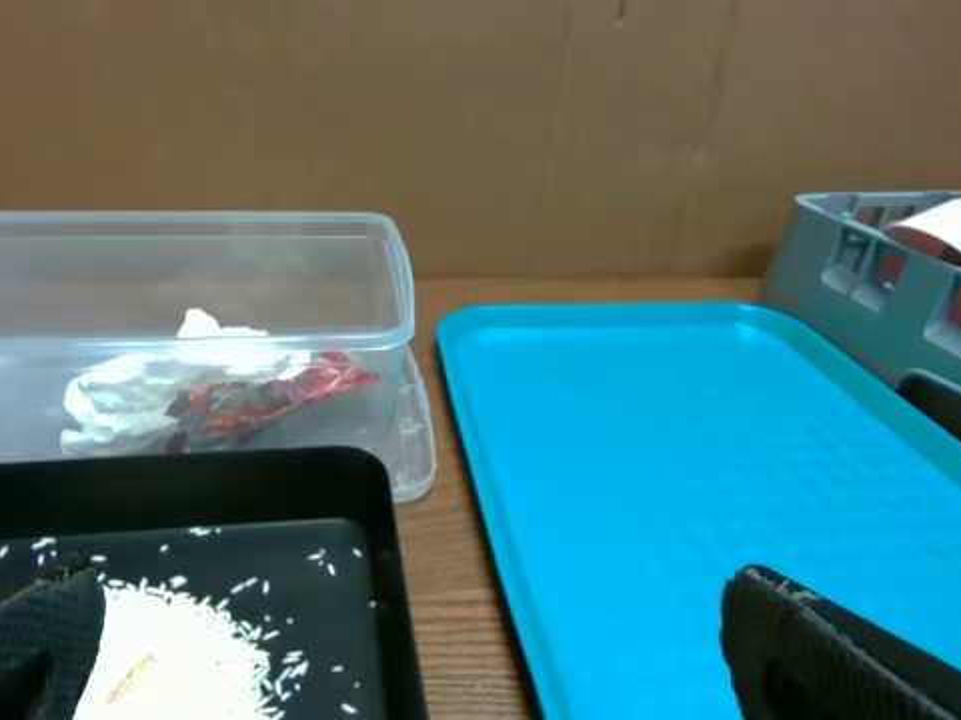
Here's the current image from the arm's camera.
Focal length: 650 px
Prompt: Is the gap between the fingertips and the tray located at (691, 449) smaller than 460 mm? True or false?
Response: True

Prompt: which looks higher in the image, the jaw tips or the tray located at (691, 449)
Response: The tray located at (691, 449)

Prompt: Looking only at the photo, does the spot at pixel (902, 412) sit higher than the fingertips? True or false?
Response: True

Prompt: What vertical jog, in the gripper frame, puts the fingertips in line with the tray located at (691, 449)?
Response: Down: 153 mm

